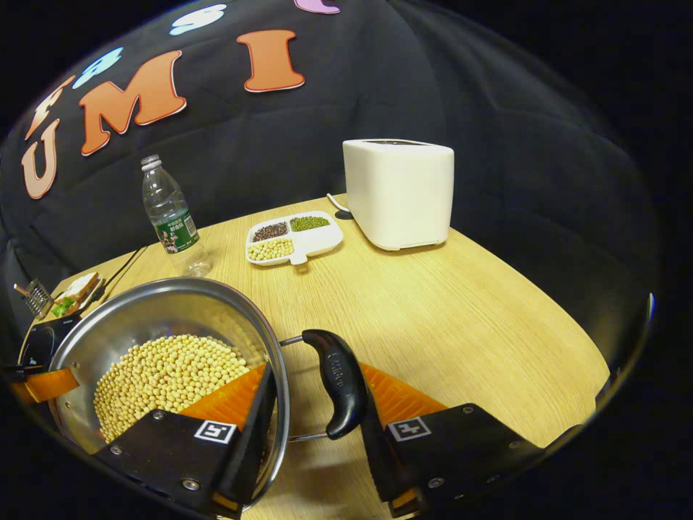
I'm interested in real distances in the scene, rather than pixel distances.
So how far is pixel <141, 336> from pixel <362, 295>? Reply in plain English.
Straight line: 26.5 centimetres.

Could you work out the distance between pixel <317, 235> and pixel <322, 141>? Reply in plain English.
Around 40.0 centimetres.

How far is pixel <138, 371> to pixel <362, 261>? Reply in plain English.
Estimated: 31.8 centimetres.

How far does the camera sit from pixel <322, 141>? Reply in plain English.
I'd say 57.8 centimetres.

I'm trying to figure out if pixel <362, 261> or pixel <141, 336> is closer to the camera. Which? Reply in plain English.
Pixel <141, 336> is closer to the camera.

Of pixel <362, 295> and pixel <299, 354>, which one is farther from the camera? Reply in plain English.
The more distant is pixel <362, 295>.

